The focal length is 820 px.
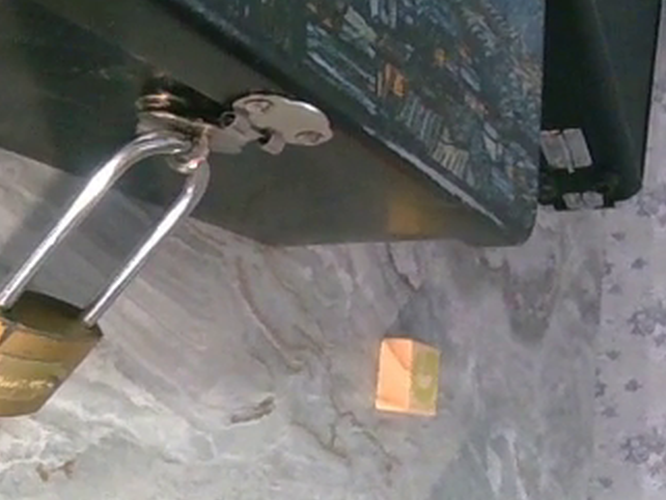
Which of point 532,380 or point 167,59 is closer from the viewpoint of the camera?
point 167,59

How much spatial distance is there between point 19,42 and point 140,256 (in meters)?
0.054

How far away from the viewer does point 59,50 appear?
0.125 m

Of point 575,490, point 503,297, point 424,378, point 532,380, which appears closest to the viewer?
point 424,378

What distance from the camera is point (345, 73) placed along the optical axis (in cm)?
14.4

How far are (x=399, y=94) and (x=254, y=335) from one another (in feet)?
0.401

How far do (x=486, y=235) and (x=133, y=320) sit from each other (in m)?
0.098

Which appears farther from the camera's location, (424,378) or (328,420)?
(424,378)

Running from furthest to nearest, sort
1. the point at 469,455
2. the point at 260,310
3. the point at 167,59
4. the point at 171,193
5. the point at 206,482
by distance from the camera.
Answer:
the point at 469,455
the point at 260,310
the point at 206,482
the point at 171,193
the point at 167,59

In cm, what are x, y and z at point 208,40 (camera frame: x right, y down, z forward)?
(-1.7, -2.9, 11.4)

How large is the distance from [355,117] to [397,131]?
0.016m

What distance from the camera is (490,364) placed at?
1.491 ft

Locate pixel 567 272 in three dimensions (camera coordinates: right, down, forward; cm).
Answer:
(17.0, 1.7, 60.0)

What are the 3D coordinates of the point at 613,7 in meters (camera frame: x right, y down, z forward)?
(0.141, -0.122, 0.424)

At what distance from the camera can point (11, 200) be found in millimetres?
183

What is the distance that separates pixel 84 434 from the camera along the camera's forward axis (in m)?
0.199

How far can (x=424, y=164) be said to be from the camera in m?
0.172

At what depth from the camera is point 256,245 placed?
26.6 centimetres

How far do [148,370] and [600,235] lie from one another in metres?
0.551

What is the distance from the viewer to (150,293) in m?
0.222

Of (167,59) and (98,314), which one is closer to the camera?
(167,59)

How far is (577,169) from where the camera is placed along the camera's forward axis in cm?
47.2

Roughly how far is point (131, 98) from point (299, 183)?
0.166 feet
